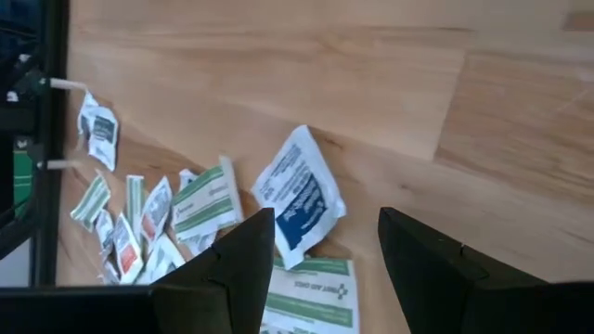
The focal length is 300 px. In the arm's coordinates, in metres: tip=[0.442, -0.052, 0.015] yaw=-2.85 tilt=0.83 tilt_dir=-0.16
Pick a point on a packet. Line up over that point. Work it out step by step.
Packet: pixel (295, 186)
Spot straight below the gripper: (359, 211)
Error right in the picture: about -0.032 m
Error up in the picture: about 0.008 m
Picture right, in the arm's axes = (cos(yaw), sin(yaw)) = (cos(-2.85), sin(-2.85)) = (-0.958, -0.287)
Picture up, in the arm's axes = (-sin(yaw), cos(yaw)) = (0.287, -0.958)
Move = error right * picture right + error up * picture up = -0.032 * (-0.958, -0.287) + 0.008 * (0.287, -0.958) = (0.033, 0.002) m
Goal = tip + move = (0.442, -0.052) + (0.033, 0.002) = (0.475, -0.050) m
Length of the move = sqrt(0.033^2 + 0.002^2) = 0.033 m
Already lined up (within 0.02 m)? 0.033 >= 0.02, so no
